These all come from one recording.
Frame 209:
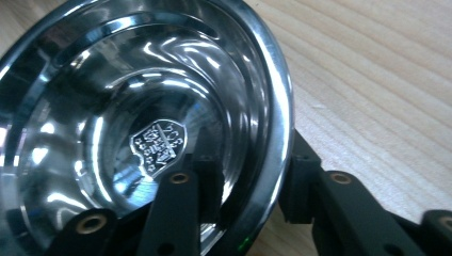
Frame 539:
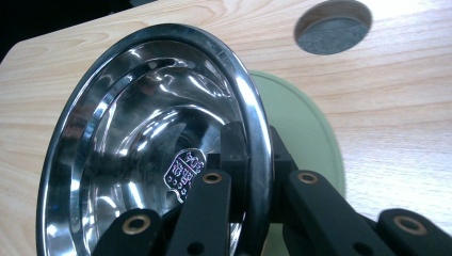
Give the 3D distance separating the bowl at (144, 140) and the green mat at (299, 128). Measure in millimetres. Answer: 99
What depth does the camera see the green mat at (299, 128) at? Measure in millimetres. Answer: 137
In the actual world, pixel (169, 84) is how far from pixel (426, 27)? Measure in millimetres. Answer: 152
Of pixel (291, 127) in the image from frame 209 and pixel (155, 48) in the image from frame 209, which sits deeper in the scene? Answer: pixel (155, 48) in the image from frame 209
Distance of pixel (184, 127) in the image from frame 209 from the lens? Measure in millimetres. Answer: 110
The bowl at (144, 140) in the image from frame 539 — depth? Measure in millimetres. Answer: 155
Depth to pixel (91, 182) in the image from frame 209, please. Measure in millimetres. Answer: 108
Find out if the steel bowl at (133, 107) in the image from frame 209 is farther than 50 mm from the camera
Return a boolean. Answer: true
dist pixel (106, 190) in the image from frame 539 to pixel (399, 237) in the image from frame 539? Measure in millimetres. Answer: 151
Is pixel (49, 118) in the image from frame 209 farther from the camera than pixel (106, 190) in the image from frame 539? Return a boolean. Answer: false
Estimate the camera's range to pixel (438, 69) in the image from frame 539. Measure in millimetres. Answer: 121
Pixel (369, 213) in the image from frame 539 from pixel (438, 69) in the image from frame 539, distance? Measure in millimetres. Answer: 84
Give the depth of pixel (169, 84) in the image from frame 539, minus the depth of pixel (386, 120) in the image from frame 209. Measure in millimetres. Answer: 32
